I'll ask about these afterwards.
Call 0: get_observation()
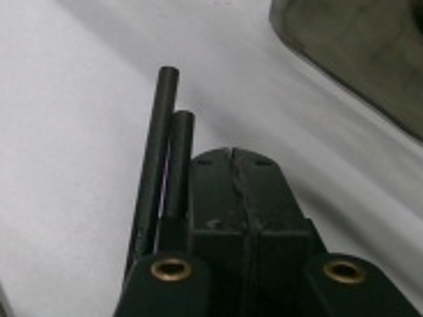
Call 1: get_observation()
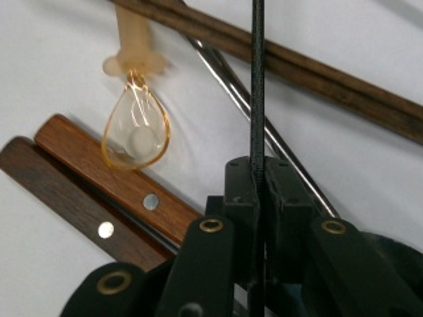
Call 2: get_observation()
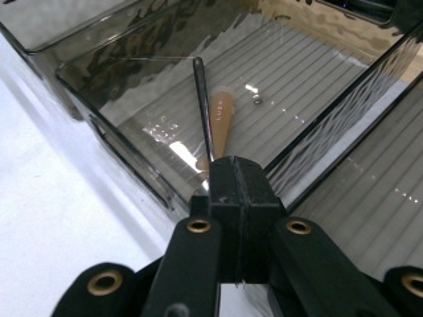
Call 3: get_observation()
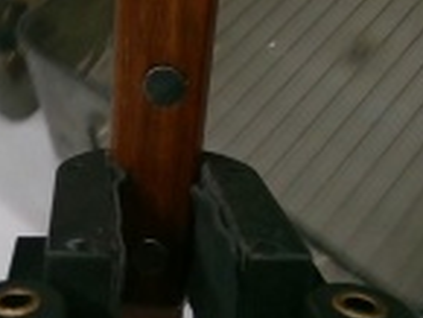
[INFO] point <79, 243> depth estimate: 7.1 cm
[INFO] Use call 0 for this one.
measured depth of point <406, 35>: 10.0 cm
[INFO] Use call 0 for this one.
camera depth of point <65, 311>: 10.9 cm
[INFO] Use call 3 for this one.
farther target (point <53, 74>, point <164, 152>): point <53, 74>
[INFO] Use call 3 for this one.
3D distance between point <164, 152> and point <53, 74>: 13.1 cm
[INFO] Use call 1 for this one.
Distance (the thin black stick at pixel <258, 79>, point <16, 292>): 12.3 cm
